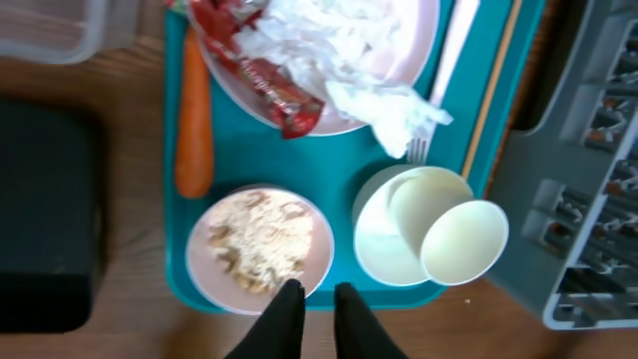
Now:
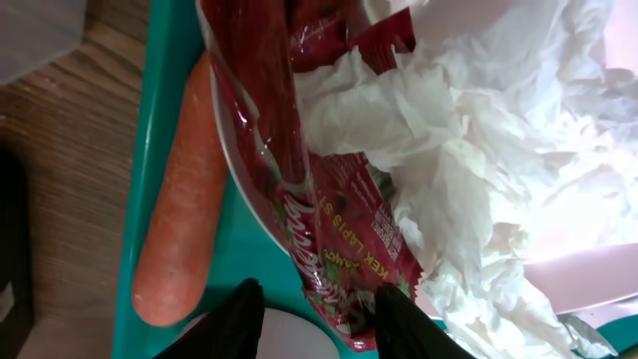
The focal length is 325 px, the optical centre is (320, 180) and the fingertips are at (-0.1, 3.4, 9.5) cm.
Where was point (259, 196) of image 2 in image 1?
[232, 77]
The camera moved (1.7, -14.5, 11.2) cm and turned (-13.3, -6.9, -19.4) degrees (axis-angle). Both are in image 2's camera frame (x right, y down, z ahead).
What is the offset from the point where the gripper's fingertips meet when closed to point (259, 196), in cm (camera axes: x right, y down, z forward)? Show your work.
In image 1: (232, 77)
Lens distortion: small
With the camera's turn undone = (232, 77) rotated by (13.3, 6.9, 19.4) degrees = (321, -30)
Parallax in y = -30 - 196 = -226 px
Pixels from centre = -30 - 180 = -210 px
Depth = (focal length * move down - pixels from centre * move ahead) / parallax = (325 * (-14.5) - (-210) * 11.2) / (-226) = (-4712.5 - (-2352)) / (-226) = -2360.5 / (-226) = 10.4 cm
Right of the camera = (x - centre x) * depth / focal length = (259 - 320) * 10.4 / 325 = -2.0 cm
Down from the camera = (y - centre y) * depth / focal length = (196 - 180) * 10.4 / 325 = 0.5 cm
From the fingertips = (right, down, depth) - fingertips = (-2.0, 0.5, 10.4) - (-0.1, 3.4, 9.5) = (-1.9, -2.9, 0.9) cm
Is that point where the fingertips would close? no
